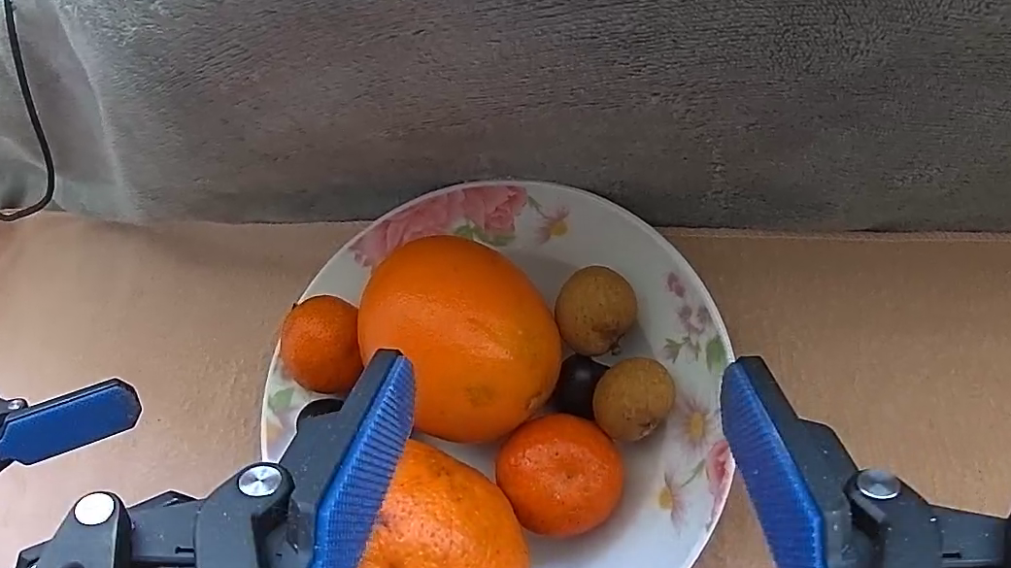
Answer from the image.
(1) Please work out how wide the round speckled tan fruit at pixel 632,402 is. (Unit: centimetres) Number only.
Solution: 3
(2) Not the pixel distance, the real one: how far is the peach fleece cushion at pixel 998,371 from the round speckled tan fruit at pixel 632,402 in centimetres? Number only.
Solution: 14
